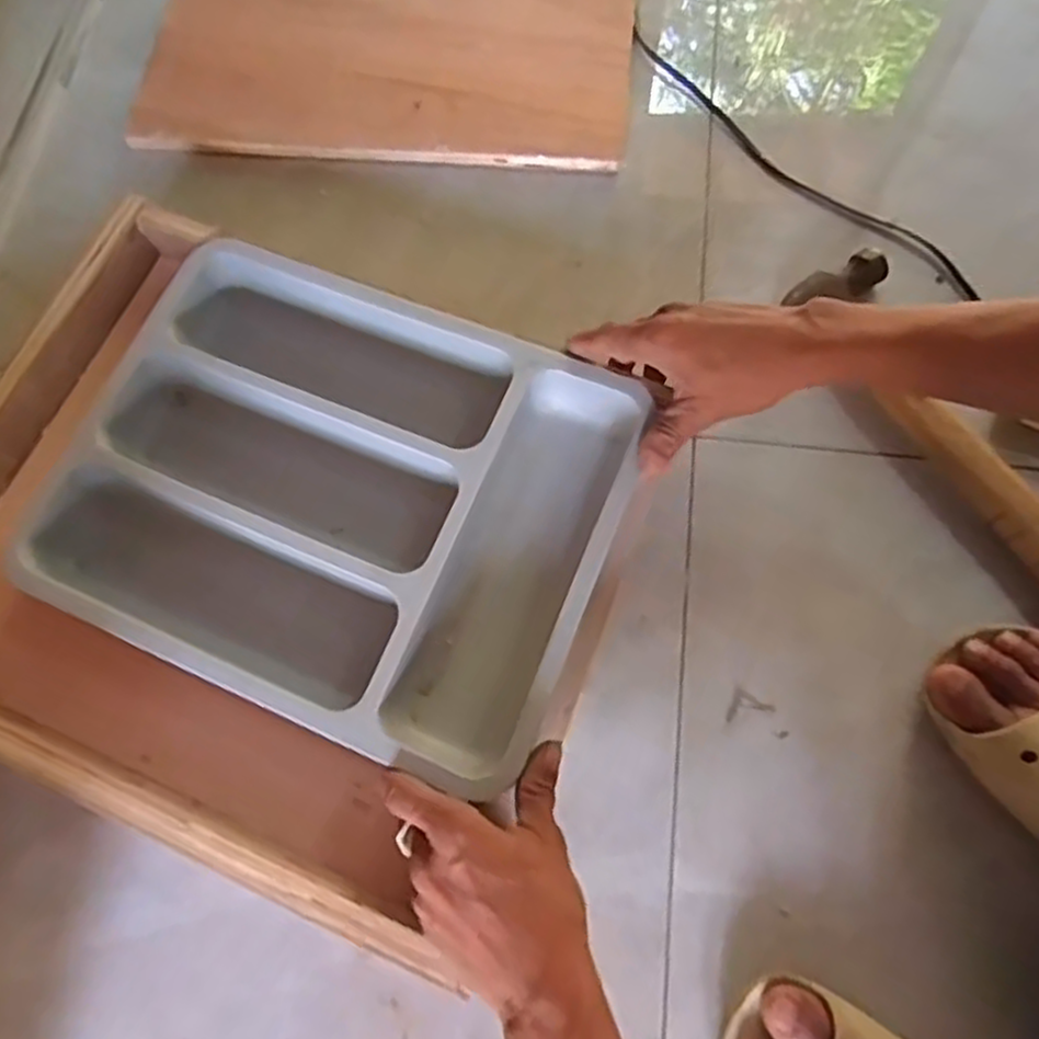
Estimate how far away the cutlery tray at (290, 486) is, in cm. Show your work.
Edge pixels: (97, 403), (586, 613)
Physical size ~ 36.7 cm
Apparent size = sqrt((586 - 97)**2 + (613 - 403)**2) = 532 px
Focal length ~ 800 px
Distance from the camera = focal length * physical size / apparent size = 800 * 36.7 / 532 = 55.2 cm
